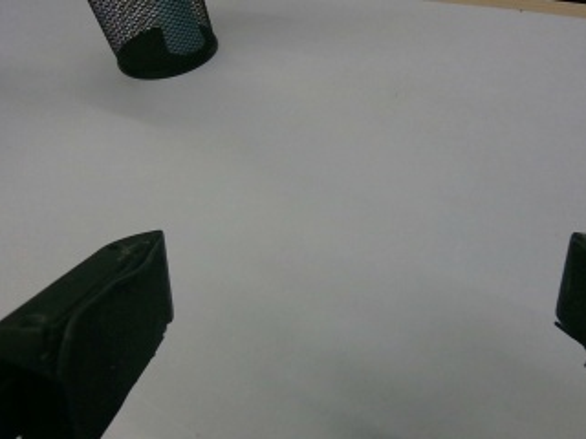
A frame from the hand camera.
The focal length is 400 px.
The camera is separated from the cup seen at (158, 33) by 296 mm.
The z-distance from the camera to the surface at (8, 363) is 56 mm.
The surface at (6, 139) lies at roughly 288 mm from the camera.
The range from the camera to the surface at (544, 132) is 222 mm.
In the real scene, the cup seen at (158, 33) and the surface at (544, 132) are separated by 270 mm, point to point.
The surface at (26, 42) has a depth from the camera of 390 mm.
